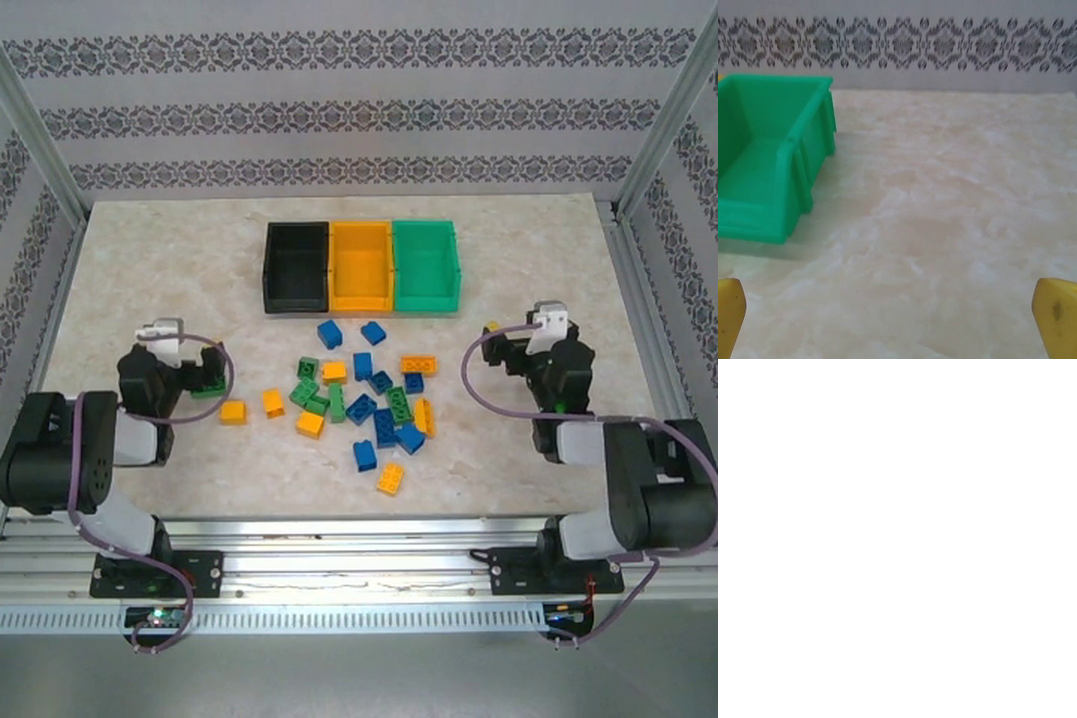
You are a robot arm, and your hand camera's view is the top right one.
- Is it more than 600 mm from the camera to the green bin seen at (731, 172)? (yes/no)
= no
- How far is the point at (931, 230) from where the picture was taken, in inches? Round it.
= 10
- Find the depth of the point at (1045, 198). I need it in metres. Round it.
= 0.29
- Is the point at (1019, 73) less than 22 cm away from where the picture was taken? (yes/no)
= no
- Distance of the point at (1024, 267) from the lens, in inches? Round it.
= 9
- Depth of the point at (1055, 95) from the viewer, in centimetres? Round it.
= 46
